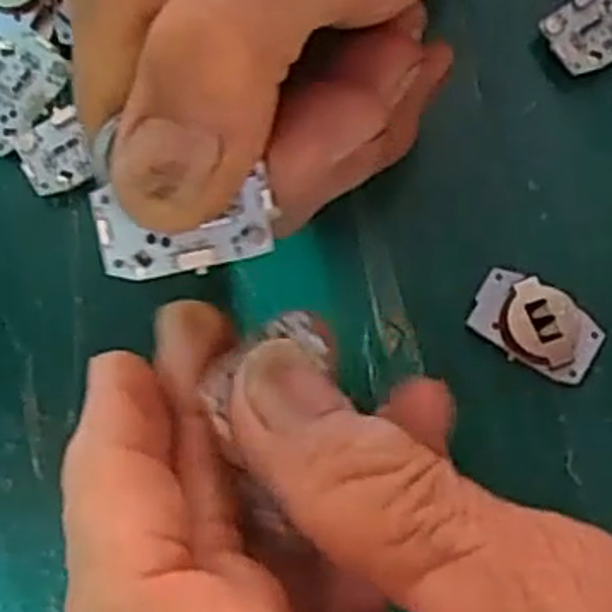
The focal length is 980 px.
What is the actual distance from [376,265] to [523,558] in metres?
0.106

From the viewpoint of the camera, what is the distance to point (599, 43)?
0.244m

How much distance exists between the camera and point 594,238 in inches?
9.41

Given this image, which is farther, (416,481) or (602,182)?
(602,182)

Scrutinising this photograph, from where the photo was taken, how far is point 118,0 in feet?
0.522

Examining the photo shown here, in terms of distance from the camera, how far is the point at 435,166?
0.239 meters

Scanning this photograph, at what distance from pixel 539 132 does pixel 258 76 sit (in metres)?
0.113

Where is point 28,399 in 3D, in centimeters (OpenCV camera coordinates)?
(-6.5, 2.2, 22.6)

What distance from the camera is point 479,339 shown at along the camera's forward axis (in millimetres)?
231

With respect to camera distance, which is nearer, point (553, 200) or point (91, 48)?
point (91, 48)

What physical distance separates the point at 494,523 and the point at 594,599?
0.056 feet

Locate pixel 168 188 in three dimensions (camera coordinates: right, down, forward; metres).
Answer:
(-0.022, -0.019, 0.157)

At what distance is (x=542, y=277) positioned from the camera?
23.4cm

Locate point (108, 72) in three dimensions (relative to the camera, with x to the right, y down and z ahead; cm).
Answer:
(-3.3, -3.9, 16.1)

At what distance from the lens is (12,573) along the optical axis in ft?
0.716

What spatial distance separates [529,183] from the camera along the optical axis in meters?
0.241

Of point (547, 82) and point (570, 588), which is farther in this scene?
point (547, 82)

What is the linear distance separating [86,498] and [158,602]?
0.023 m

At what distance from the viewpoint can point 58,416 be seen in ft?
0.740

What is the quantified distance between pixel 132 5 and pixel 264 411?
0.070 m

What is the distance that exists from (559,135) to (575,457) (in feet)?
0.257

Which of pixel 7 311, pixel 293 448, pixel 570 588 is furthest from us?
pixel 7 311

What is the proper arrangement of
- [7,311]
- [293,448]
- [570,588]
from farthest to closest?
[7,311]
[293,448]
[570,588]
